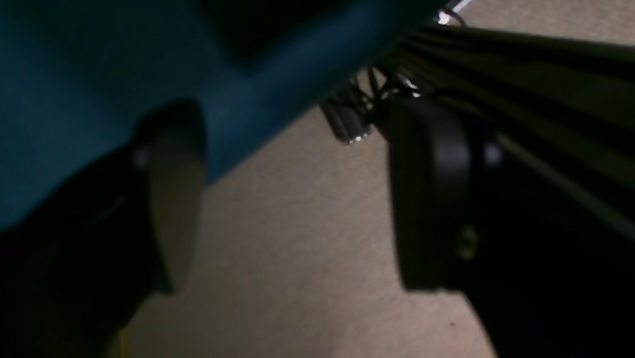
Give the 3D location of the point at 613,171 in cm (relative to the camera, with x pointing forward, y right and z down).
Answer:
(15.1, 9.9, -0.3)

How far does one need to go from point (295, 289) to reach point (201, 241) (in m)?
0.236

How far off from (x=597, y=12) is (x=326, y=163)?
21.57 inches

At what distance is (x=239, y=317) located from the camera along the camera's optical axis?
3.495 feet

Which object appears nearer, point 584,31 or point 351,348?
point 584,31

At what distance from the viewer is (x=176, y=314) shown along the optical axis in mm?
1073

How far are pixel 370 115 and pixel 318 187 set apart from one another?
7.32 inches

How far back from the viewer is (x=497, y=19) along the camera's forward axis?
2.548 feet

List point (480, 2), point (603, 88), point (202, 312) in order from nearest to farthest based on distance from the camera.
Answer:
1. point (603, 88)
2. point (480, 2)
3. point (202, 312)

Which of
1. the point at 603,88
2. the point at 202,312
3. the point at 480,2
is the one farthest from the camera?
the point at 202,312

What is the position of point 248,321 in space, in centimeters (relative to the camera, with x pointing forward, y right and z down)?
(106.8, -16.3, 33.5)

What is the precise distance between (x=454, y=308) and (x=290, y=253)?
0.392 meters

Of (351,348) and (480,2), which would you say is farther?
(351,348)

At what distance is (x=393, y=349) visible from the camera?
1.078 metres

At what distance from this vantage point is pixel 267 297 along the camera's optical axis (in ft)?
3.407

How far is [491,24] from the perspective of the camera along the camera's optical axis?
78.0 centimetres

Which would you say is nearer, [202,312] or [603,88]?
[603,88]

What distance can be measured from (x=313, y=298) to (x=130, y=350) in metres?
0.491

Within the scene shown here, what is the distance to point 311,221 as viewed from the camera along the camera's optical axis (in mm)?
962

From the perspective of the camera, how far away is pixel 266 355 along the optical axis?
1.103 meters

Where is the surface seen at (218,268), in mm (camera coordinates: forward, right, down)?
(1017, -224, 200)

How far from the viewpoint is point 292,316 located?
105.5cm

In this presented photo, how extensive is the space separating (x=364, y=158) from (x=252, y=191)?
242 mm
